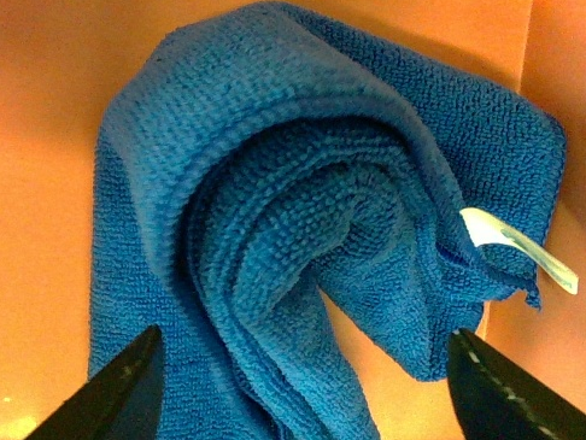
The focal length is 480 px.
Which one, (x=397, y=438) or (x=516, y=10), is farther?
(x=397, y=438)

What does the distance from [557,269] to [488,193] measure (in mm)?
34

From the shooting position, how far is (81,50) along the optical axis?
15.2 centimetres

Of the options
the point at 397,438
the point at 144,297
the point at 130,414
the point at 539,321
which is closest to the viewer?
the point at 130,414

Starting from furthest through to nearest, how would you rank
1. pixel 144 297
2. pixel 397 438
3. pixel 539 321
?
pixel 397 438
pixel 539 321
pixel 144 297

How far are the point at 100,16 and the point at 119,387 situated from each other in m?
0.124

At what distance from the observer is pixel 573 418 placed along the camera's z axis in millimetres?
74

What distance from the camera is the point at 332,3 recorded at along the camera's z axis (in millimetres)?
162

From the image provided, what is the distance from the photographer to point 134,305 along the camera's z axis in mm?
148

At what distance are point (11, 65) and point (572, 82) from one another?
0.180 m

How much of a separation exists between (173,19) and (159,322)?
97 millimetres

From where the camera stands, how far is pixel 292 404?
0.139m

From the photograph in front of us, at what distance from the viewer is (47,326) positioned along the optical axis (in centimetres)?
16.7

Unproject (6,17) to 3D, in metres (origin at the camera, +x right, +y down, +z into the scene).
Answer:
(-0.091, -0.065, 0.147)

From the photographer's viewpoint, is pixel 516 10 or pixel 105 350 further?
pixel 516 10

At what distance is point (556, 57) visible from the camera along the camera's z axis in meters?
0.166

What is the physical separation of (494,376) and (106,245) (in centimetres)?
11.3

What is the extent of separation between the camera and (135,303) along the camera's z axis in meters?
0.148

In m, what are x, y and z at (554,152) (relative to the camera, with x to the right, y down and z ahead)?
(0.081, -0.021, 0.156)

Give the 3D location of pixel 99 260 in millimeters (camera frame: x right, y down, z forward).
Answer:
(-61, 13, 147)

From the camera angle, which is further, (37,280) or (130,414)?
(37,280)

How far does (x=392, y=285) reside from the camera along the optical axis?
13.9cm

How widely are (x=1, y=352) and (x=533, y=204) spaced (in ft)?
0.622
